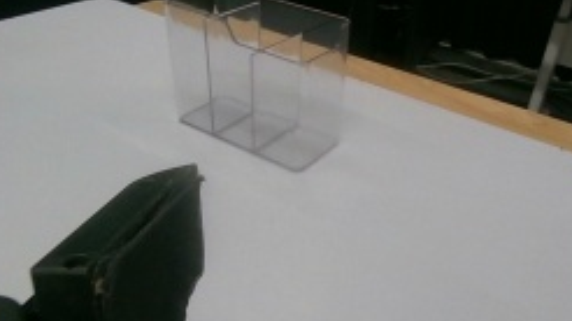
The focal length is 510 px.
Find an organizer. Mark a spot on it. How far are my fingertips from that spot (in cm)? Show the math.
Where the fingertips would meet: at (387, 201), depth: about 11.2 cm
Organizer: at (282, 91), depth: about 34.1 cm
Forward = object depth - fingertip depth = 34.1 - 11.2 = 22.9 cm
Right of the fingertips: about -5.3 cm
Down from the fingertips: about -6.0 cm
Straight-line distance = sqrt(forward^2 + right^2 + down^2) = sqrt(22.9^2 + (-5.3)^2 + (-6.0)^2) = 24.3 cm
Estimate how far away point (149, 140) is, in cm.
39.3
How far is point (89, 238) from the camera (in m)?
0.068
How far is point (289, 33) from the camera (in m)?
0.378
